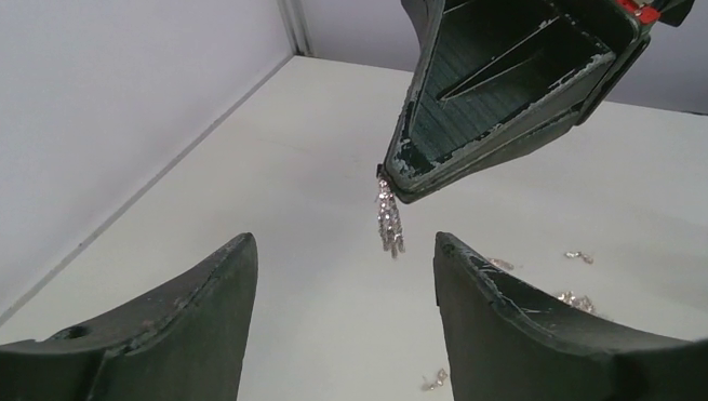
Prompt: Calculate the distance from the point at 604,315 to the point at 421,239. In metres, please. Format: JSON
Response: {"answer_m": 0.187}

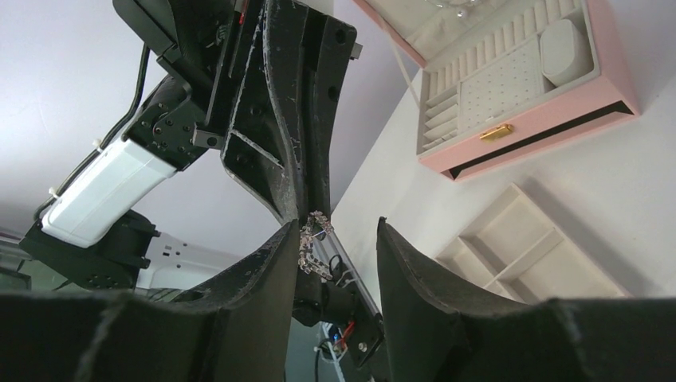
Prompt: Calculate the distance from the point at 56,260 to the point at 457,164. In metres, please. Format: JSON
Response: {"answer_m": 0.496}

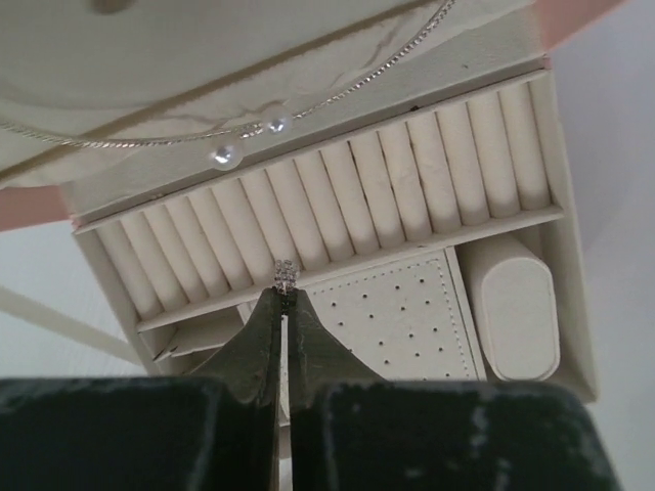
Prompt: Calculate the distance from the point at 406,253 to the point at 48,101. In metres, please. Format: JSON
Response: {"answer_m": 0.157}

